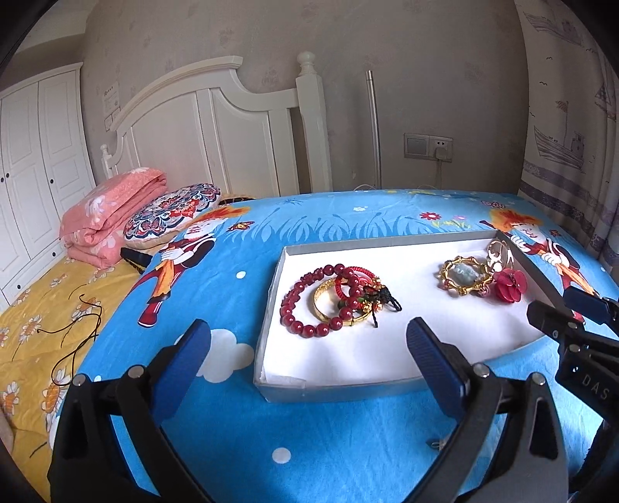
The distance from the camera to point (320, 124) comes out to 707 mm.
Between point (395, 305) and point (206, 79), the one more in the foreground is point (395, 305).
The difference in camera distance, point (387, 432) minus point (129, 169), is -986 mm.
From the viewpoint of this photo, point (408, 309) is 211 mm away.
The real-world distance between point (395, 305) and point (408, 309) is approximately 15 mm.
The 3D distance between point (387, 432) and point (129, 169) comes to 1663 mm.
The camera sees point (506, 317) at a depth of 173 mm.
